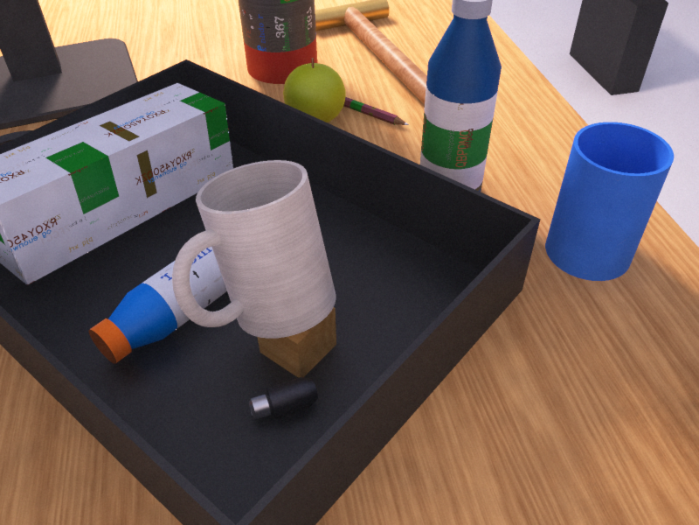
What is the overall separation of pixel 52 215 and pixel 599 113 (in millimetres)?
1935

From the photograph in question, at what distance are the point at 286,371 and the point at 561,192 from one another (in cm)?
25.7

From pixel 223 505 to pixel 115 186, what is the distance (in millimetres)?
260

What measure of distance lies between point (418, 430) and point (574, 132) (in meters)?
0.408

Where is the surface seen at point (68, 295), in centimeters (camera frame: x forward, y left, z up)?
(51.2, 22.7, -2.6)

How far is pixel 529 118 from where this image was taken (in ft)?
2.300

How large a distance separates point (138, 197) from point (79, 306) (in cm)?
9.9

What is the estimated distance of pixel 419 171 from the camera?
0.511 meters

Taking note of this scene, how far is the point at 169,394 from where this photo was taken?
17.44 inches

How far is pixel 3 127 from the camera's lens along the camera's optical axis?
0.695 metres

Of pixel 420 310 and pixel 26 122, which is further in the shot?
pixel 26 122

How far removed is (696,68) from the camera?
7.393ft

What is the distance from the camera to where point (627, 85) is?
2.108 m

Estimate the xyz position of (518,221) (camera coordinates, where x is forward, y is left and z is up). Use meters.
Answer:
(0.472, -0.126, 0.030)

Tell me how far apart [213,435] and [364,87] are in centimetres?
47.8

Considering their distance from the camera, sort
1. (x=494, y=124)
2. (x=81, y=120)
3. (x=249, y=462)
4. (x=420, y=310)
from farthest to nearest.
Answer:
(x=494, y=124) → (x=81, y=120) → (x=420, y=310) → (x=249, y=462)

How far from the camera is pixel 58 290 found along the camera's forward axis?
516 mm

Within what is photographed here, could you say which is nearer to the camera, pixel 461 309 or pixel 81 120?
pixel 461 309

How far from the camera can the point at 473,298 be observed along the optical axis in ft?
1.383

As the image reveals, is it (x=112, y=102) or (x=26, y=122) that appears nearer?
(x=112, y=102)

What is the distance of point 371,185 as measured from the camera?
22.05 inches

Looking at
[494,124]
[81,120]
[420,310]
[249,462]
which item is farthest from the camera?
[494,124]

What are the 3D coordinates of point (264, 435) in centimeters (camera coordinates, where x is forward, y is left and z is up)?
(41.9, 5.6, -11.4)
